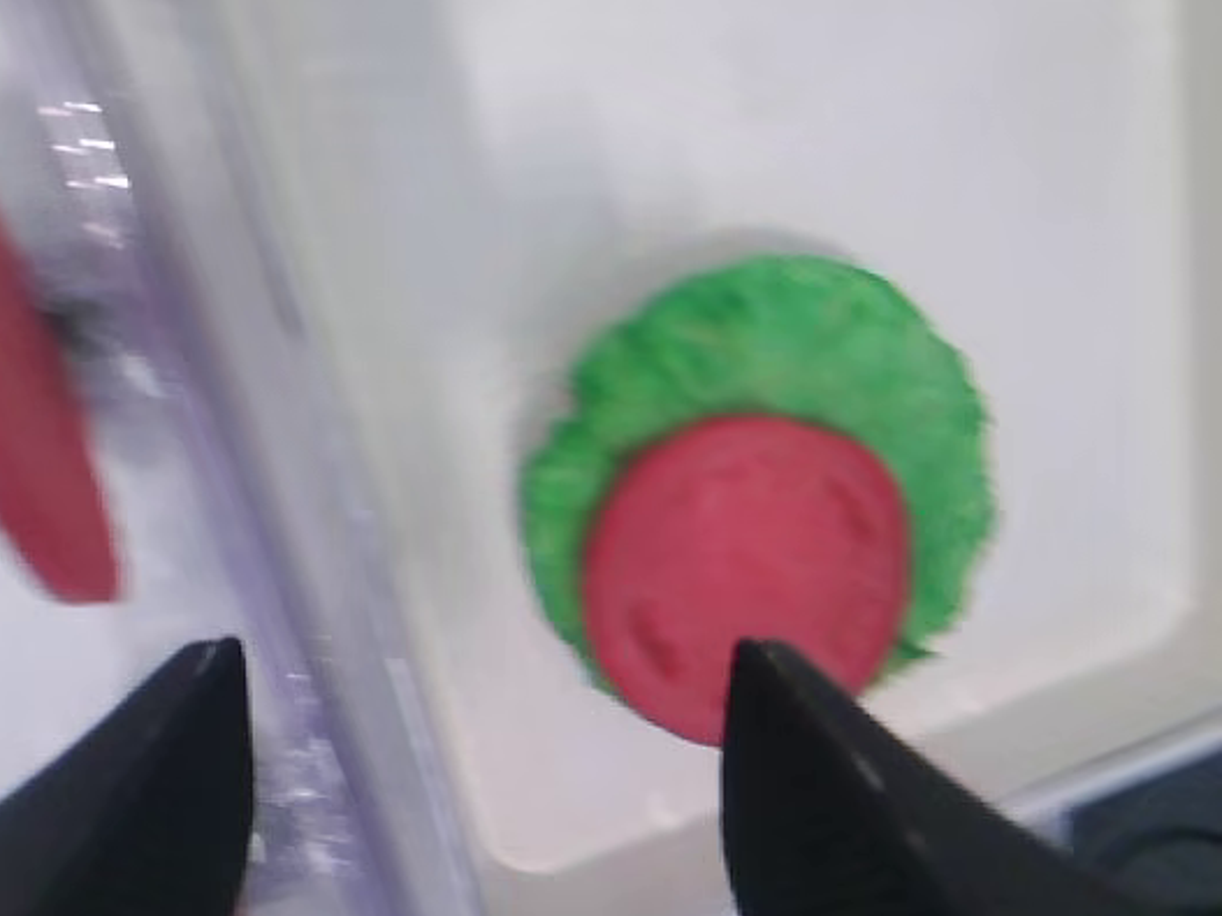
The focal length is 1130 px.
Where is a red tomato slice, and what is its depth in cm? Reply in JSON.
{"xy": [754, 525], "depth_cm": 26.4}
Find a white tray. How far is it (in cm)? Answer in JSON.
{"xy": [529, 114], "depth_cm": 24.9}
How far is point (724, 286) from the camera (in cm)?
25.2
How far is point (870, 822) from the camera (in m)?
0.082
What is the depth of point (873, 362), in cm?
26.8
